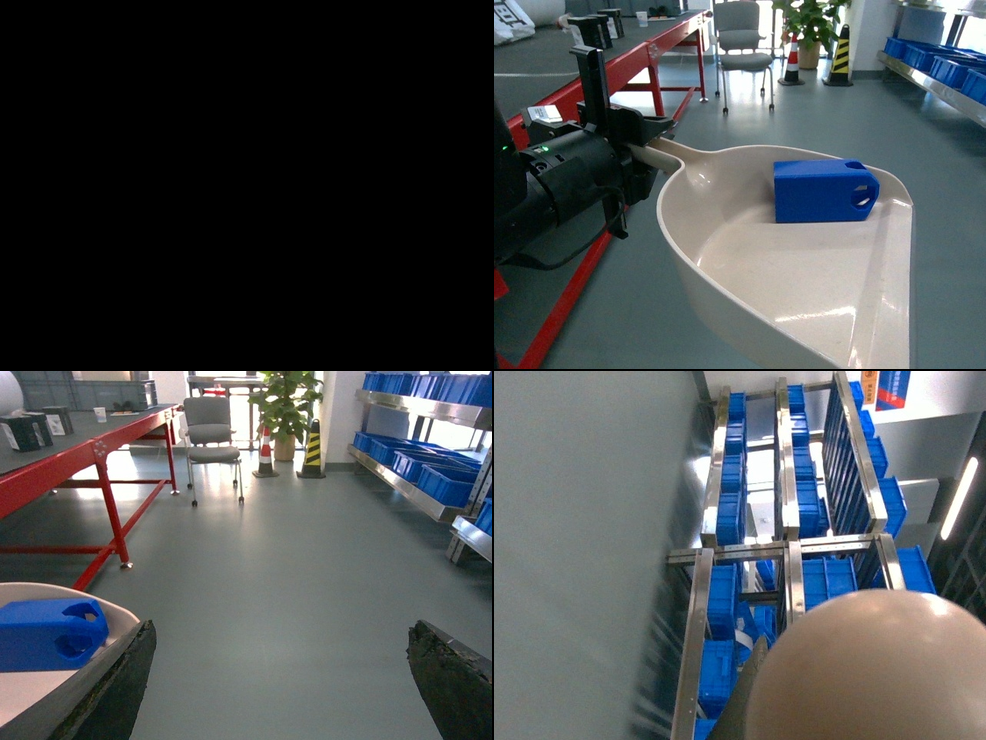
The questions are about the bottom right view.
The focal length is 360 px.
The spot at (896, 657) is at a depth of 7.2 centimeters.
Straight-line distance, the spot at (736, 735) to the spot at (925, 623): 5.2 centimeters.
The real-world distance between the spot at (907, 682) and the spot at (868, 671) is approximately 0.8 centimeters.
In this image, the depth of the spot at (736, 735) is roughly 8.6 centimeters.
From where the picture was taken, the spot at (907, 682) is about 6.9 centimeters away.
